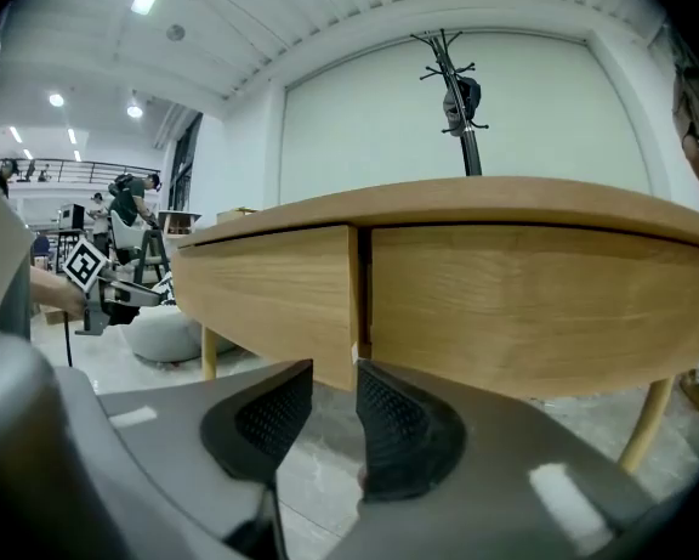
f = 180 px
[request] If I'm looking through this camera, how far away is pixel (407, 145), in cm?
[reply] 114.9 cm.
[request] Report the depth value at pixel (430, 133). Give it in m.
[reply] 1.058 m.
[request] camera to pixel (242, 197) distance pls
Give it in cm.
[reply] 175.1 cm.
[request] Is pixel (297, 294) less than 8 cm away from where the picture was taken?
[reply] No.
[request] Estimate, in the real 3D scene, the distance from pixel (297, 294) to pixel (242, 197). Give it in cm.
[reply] 219.1 cm.
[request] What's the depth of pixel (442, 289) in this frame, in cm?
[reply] 11.3 cm.
